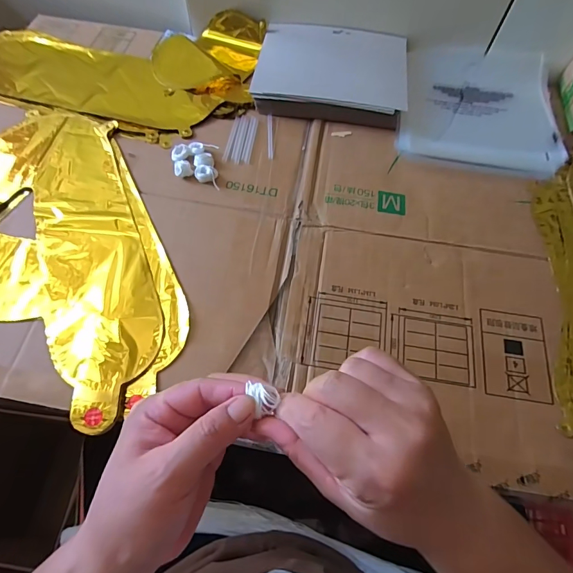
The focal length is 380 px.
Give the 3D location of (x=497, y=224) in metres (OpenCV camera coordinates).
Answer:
(0.254, -0.075, 0.460)

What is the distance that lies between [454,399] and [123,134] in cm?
51.1

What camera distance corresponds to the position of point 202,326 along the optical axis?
1.266 feet

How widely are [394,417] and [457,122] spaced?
0.498 meters

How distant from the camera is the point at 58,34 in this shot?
2.025 ft

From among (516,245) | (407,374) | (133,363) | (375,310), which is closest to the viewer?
(407,374)

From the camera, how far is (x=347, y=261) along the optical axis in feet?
1.408

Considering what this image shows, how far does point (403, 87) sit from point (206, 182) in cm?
30.3

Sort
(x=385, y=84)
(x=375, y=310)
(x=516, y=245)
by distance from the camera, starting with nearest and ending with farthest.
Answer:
(x=375, y=310)
(x=516, y=245)
(x=385, y=84)

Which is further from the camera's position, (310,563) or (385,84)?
(385,84)

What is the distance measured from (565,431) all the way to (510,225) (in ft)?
0.766

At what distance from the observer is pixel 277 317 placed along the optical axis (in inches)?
15.66

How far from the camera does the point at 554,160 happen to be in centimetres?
50.1

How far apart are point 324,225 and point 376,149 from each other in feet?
0.489

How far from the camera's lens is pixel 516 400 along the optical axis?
0.370 metres

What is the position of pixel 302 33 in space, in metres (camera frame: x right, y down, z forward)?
(0.025, -0.387, 0.585)

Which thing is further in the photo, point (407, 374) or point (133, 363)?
point (133, 363)

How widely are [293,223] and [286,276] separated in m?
0.072

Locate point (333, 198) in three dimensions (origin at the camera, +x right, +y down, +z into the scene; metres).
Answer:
(0.057, -0.108, 0.470)

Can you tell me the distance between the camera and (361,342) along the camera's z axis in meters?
0.389

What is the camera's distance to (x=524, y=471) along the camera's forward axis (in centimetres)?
34.4

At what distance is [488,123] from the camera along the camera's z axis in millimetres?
541

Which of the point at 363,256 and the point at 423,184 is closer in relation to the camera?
the point at 363,256
